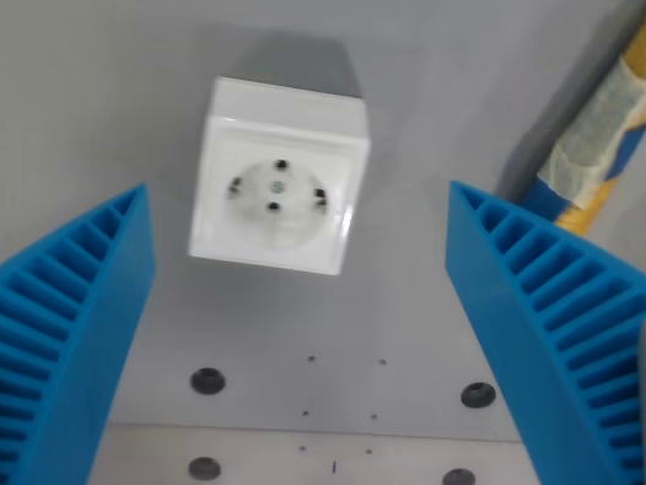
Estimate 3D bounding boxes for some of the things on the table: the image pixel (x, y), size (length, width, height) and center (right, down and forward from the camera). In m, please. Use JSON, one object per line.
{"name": "white power socket", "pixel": [281, 170], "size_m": [0.063, 0.061, 0.050], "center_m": [-0.019, -0.030, 0.306]}

